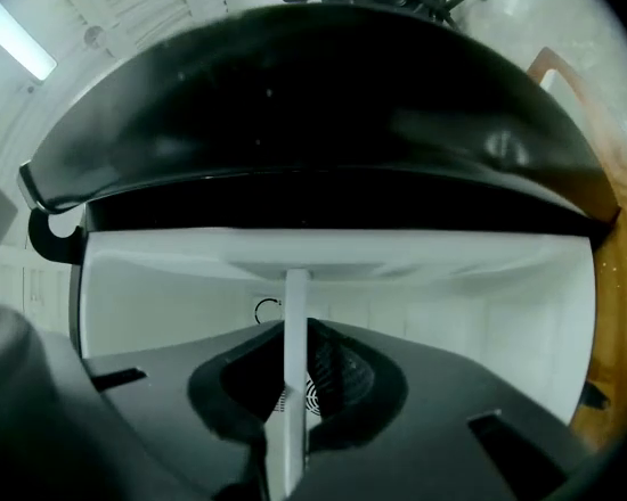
The surface at (389,303) lies at roughly 0.273 m from the camera.
Along the camera's viewing axis, the surface at (425,329) is 0.264 m out.
From where the picture was taken, the surface at (388,319) is about 0.268 m away.
Relative to the camera, the surface at (369,306) sits at a depth of 0.272 m.
In this image, the depth of the surface at (432,313) is roughly 0.270 m.
